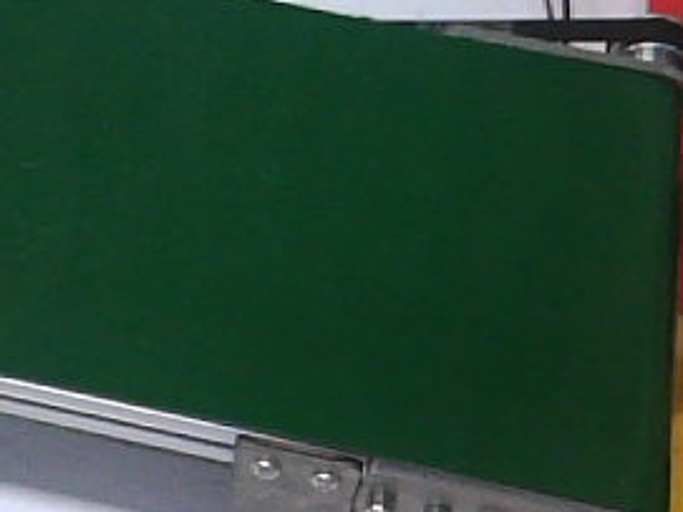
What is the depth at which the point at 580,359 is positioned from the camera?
335mm

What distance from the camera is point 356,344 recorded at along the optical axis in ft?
1.080

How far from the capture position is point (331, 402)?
31.9cm

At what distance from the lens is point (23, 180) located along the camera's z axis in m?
0.345

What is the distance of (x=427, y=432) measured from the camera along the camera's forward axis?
0.318m

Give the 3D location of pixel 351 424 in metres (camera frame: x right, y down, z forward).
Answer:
(0.003, 0.043, 0.316)

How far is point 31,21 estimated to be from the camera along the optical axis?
0.376m

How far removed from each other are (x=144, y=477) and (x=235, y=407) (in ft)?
0.242

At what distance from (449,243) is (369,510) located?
0.080 m

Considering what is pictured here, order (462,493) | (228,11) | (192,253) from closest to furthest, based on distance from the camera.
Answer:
(462,493) < (192,253) < (228,11)

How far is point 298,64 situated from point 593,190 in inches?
3.75

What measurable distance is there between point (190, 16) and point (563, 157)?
0.121 m

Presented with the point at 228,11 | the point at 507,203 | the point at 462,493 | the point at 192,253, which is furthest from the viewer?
the point at 228,11

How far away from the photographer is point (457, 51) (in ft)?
1.279

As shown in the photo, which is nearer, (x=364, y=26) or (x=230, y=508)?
(x=230, y=508)

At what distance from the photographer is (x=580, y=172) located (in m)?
0.370

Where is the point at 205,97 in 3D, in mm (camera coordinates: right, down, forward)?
(-41, -47, 369)

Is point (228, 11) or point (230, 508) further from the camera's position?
point (228, 11)

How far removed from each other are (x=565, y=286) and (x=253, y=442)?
9.9 cm

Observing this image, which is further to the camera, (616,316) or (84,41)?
(84,41)

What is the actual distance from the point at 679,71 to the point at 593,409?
0.412 feet

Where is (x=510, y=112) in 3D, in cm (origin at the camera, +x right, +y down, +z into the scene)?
(5.0, -4.3, 37.9)

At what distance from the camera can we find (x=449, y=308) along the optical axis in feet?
1.113
